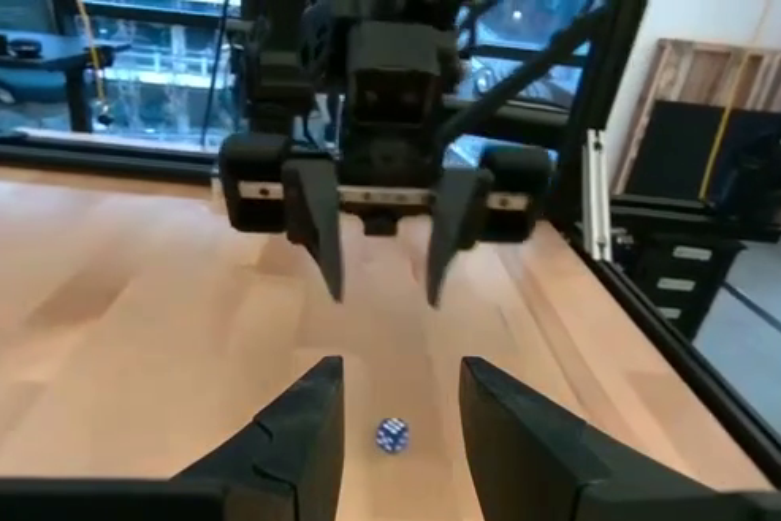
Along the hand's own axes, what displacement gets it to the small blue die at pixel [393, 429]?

right: 1.5 centimetres, down: 12.4 centimetres, forward: 15.8 centimetres

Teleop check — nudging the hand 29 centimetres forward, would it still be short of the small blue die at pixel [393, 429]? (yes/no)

no

